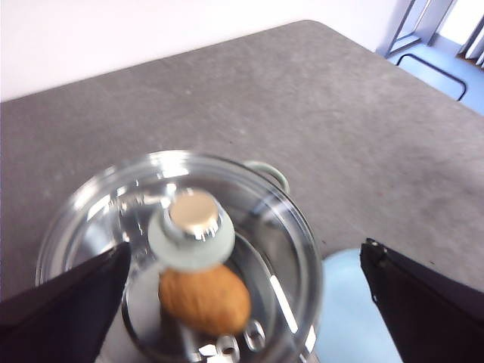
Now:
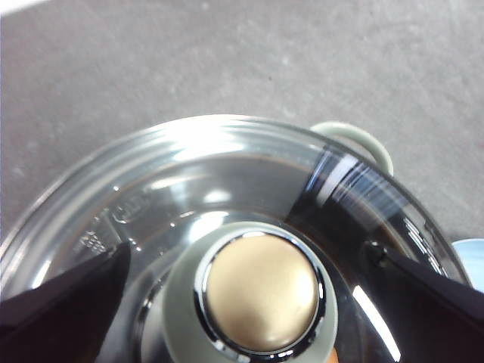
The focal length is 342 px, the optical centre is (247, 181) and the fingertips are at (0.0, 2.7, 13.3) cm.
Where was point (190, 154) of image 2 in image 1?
[167, 174]
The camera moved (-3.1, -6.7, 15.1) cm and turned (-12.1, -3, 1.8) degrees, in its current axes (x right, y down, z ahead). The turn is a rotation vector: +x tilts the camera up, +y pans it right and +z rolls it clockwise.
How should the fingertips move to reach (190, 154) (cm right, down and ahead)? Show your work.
Same point in image 1: (167, 174)
Lens distortion: small
Without the rotation = (167, 174) rotated by (12.1, 3, -1.8) degrees = (183, 103)
Parallax in y = 103 − 154 = -51 px
Pixels from centre = 103 − 181 = -78 px
Depth = (focal length × move down − pixels from centre × move ahead) ÷ parallax = (342 × (-6.7) − (-78) × 15.1) ÷ (-51) = (-2291.4 − (-1177.8)) ÷ (-51) = -1113.6 ÷ (-51) = 21.8 cm
Right of the camera = (x − centre x) × depth ÷ focal length = (190 − 247) × 21.8 ÷ 342 = -3.6 cm
Down from the camera = (y − centre y) × depth ÷ focal length = (154 − 181) × 21.8 ÷ 342 = -1.7 cm
Offset = (right, down, depth) − fingertips = (-3.6, -1.7, 21.8) − (0.0, 2.7, 13.3) = (-3.6, -4.4, 8.5) cm
Would closing now pinch that exact spot? no
